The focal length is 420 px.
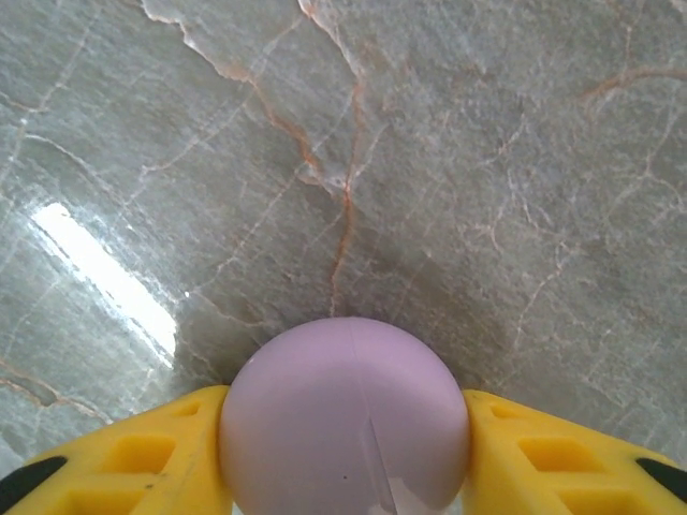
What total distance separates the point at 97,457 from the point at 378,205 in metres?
0.065

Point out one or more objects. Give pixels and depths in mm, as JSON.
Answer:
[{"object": "round lilac charging case", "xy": [346, 397], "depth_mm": 74}]

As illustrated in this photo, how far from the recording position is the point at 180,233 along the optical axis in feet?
0.280

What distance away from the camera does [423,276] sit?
89 mm

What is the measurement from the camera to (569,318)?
92mm

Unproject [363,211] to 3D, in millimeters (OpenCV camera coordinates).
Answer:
(3, -9, 85)

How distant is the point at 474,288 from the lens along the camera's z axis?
9.0cm

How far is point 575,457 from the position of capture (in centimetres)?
6.9

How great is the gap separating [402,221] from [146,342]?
0.061 m

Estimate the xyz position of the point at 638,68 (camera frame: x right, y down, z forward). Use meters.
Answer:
(0.056, -0.036, 0.080)

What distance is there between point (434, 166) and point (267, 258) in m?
0.039

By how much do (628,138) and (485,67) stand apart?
3.3 centimetres

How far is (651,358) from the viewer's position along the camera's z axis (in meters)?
0.095

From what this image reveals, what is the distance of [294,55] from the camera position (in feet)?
0.257

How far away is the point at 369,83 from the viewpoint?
3.15 inches
